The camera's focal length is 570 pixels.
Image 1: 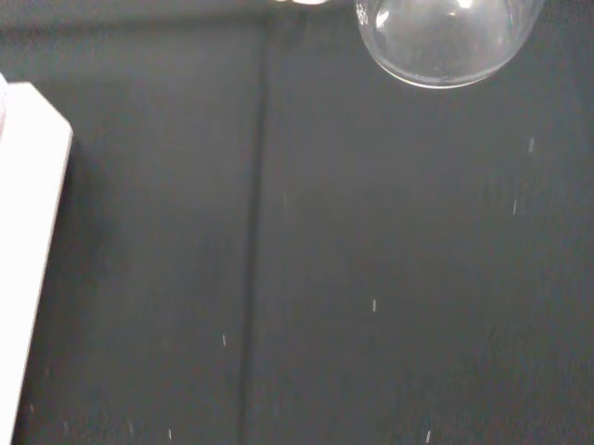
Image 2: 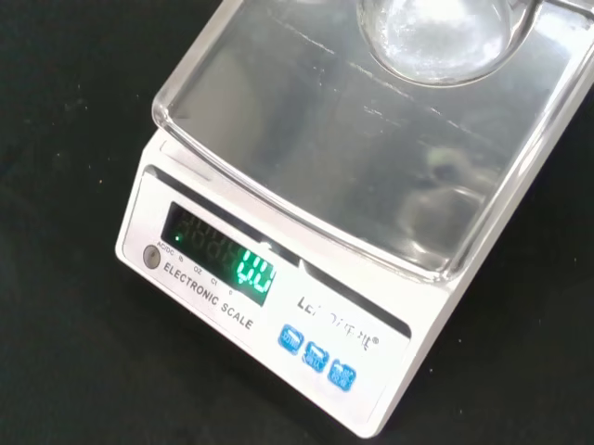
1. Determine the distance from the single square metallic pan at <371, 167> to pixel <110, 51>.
25.9 centimeters
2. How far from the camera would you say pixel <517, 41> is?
26.9 centimeters
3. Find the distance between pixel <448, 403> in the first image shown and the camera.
32.4 centimeters
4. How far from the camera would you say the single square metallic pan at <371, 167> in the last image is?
27.1 centimeters
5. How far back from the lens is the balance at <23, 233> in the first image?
35.5 centimeters
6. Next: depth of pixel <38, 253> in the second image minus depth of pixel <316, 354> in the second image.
10.3 centimeters
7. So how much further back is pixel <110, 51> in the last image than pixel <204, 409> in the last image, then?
9.8 centimeters
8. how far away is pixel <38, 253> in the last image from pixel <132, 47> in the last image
16.5 centimeters
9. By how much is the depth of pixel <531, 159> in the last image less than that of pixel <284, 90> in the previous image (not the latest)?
16.5 centimeters
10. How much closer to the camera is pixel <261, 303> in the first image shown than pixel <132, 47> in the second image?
6.6 centimeters
